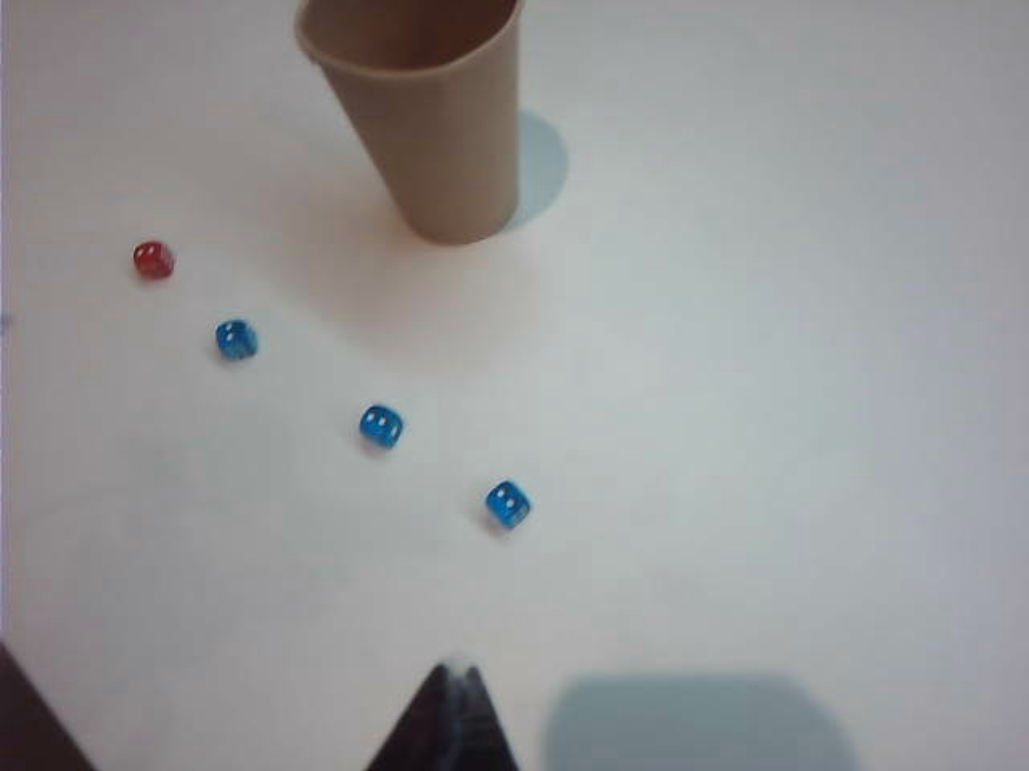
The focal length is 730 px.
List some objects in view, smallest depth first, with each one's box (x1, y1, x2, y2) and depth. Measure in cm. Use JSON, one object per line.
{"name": "brown cup", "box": [296, 0, 523, 243], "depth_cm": 23.0}
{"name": "blue die", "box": [486, 480, 531, 530], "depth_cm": 24.4}
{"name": "blue die", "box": [360, 405, 404, 448], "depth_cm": 26.3}
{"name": "blue die", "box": [215, 320, 259, 360], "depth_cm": 28.7}
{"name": "red die", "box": [133, 241, 175, 279], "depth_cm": 31.2}

